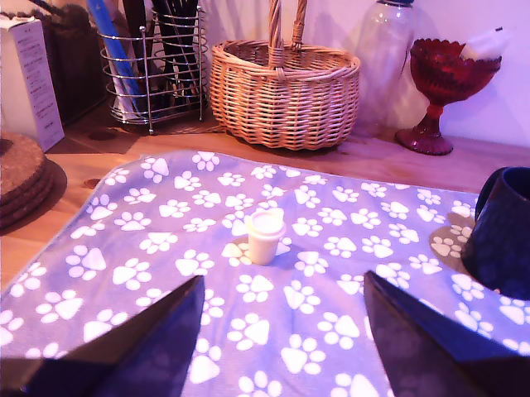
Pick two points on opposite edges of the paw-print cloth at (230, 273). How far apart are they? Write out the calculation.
Real size ≈ 39.3 cm
Endpoints: (21, 273), (460, 273)
Size in the image = 460 − 21 = 439 px
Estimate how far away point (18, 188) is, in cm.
36.7
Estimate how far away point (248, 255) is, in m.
0.358
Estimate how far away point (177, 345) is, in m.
0.102
